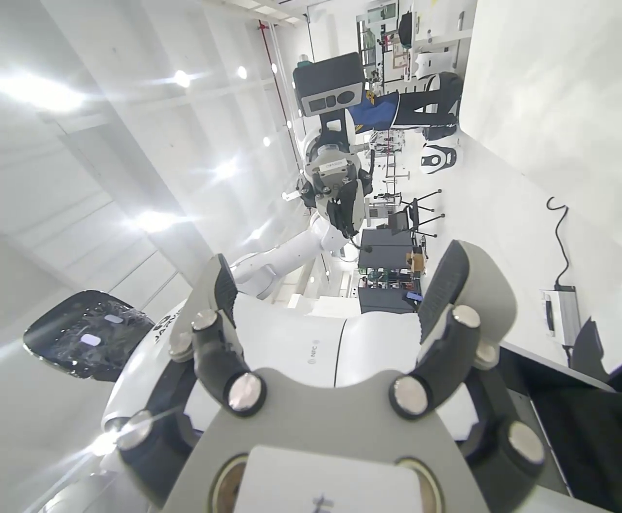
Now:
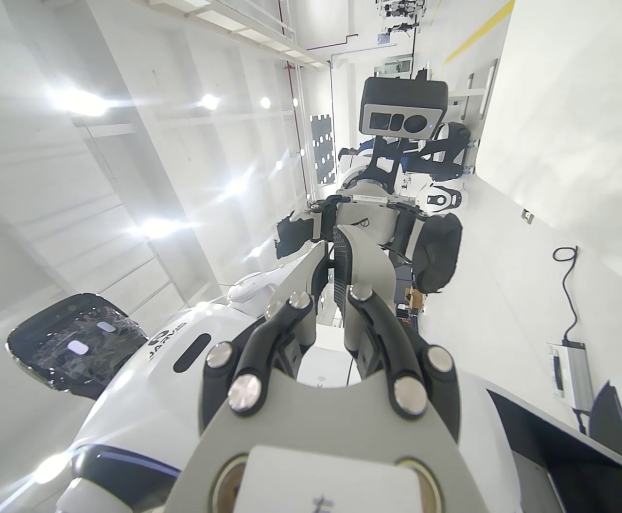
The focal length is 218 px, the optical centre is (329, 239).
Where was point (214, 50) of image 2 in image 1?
[175, 16]
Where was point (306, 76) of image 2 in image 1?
[283, 36]
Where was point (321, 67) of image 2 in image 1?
[297, 22]
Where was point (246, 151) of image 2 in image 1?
[229, 130]
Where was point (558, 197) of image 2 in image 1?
[528, 145]
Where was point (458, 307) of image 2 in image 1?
hidden
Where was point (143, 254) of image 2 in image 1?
[145, 249]
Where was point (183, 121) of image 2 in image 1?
[157, 104]
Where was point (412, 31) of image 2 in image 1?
out of view
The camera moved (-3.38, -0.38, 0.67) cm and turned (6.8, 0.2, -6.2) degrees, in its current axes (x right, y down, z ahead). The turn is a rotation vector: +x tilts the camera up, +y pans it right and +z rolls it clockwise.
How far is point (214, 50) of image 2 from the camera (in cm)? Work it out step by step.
In image 1: (175, 16)
Lens distortion: small
Corrected for the turn = (175, 16) rotated by (-6.8, -0.2, 6.2) degrees = (211, 50)
Shift in x = 211 - 214 = -3 px, too small to triangulate
Estimated depth ≈ 386.2 cm
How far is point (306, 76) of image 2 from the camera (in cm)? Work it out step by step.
In image 1: (283, 36)
Lens distortion: small
Corrected for the turn = (283, 36) rotated by (-6.8, -0.2, 6.2) degrees = (305, 76)
Shift in x = 305 - 306 = -1 px, too small to triangulate
Estimated depth ≈ 605.7 cm
